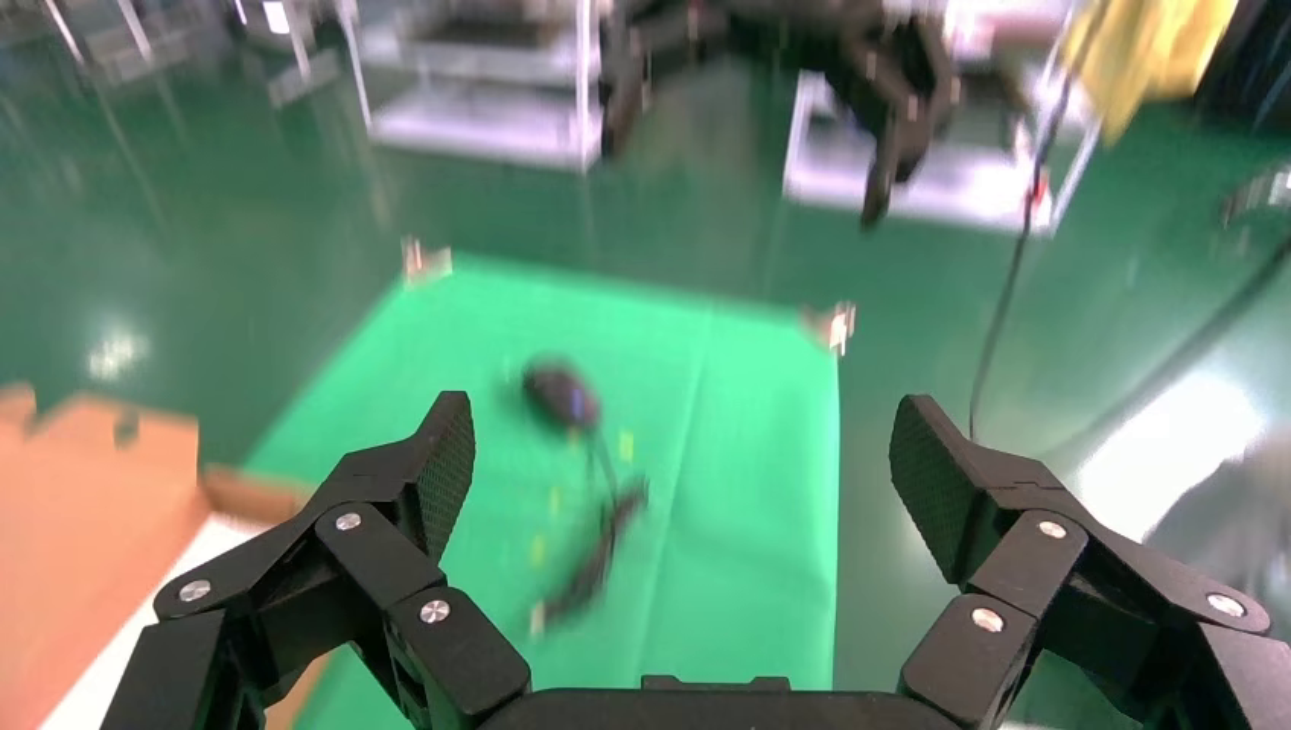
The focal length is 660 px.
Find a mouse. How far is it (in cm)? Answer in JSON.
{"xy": [557, 388], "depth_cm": 71.6}
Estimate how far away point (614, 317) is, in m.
0.85
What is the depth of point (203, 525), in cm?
59.8
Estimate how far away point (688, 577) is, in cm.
58.1
